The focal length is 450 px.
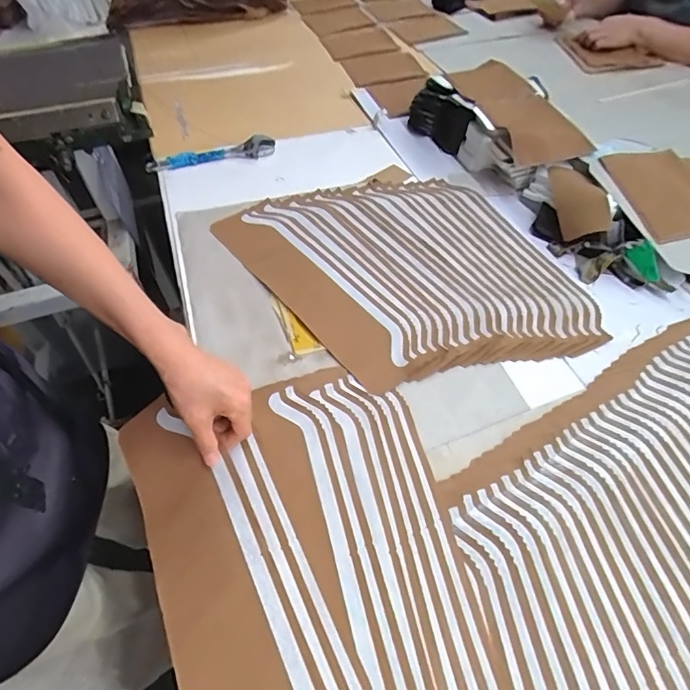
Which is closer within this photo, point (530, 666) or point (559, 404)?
point (530, 666)

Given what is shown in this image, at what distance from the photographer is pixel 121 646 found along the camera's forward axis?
0.80 metres

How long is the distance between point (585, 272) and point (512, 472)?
14.65 inches

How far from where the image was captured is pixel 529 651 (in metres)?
0.39

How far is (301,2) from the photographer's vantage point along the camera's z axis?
1.73 m

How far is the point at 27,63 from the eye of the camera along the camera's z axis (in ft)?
2.77

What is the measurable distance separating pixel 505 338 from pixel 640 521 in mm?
246

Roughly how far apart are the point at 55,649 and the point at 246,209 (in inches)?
26.92

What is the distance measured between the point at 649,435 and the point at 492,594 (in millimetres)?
271

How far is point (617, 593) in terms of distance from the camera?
42.2cm

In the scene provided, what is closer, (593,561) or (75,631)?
(593,561)

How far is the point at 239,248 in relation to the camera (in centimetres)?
70.7

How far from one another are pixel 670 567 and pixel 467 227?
1.735ft

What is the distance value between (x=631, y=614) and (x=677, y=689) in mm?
58

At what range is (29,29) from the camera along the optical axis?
5.459ft

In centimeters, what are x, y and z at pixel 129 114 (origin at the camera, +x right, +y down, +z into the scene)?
(-34.9, -37.3, 73.1)

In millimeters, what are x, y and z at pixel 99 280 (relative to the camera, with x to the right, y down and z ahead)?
(-214, -56, 394)

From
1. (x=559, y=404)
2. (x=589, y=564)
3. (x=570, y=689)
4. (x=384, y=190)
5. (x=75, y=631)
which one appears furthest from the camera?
(x=384, y=190)

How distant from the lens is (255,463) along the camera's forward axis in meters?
0.48

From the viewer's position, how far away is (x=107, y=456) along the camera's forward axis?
71.9 centimetres

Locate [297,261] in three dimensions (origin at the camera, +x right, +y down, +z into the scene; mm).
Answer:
(-72, -128, 690)

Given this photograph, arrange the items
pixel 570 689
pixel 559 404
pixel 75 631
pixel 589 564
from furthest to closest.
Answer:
pixel 75 631
pixel 559 404
pixel 589 564
pixel 570 689
